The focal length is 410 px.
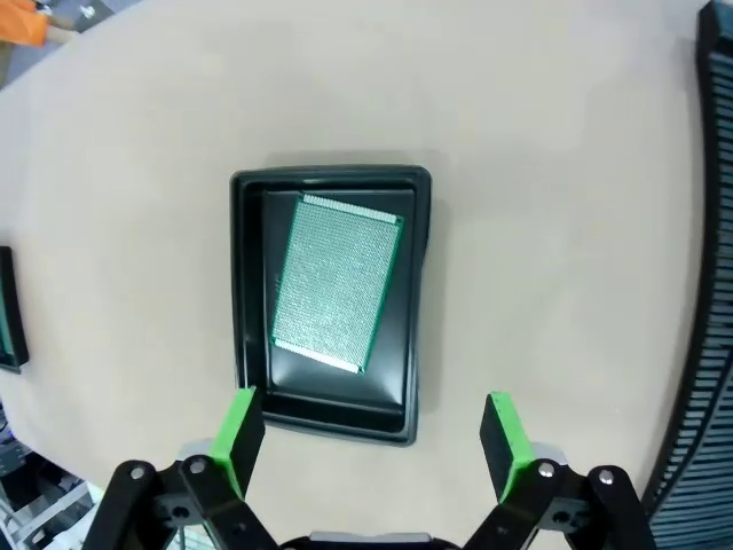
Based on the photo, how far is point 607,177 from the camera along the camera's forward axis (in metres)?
0.233

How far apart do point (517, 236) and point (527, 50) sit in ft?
0.429

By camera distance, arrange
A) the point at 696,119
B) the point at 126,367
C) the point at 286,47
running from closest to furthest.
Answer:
1. the point at 696,119
2. the point at 286,47
3. the point at 126,367

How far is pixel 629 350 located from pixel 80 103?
56.6cm

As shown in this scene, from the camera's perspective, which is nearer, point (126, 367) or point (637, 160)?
point (637, 160)

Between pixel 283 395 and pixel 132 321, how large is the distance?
177mm

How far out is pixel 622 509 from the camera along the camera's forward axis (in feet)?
0.238

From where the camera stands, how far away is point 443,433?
295 millimetres

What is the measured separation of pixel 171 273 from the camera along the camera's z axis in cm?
33.6

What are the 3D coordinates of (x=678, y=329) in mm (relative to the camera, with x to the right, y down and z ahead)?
(229, 31, 234)

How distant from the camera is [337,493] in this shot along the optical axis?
0.331 meters

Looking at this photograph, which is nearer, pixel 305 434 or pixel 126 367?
pixel 305 434

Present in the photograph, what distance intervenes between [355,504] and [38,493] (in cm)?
284.5

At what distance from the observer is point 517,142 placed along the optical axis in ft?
0.807

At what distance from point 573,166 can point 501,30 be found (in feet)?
0.352

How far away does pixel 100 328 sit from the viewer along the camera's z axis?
1.236 feet

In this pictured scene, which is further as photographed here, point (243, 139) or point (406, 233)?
point (243, 139)

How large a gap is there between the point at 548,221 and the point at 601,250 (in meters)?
0.043

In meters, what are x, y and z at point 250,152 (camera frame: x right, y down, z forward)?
(-0.088, -0.104, 0.296)

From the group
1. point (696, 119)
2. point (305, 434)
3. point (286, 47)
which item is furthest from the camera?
point (305, 434)

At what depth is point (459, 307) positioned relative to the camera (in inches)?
10.86

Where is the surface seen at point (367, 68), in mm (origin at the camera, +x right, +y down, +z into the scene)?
(2, -156, 262)

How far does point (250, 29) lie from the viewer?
0.914ft
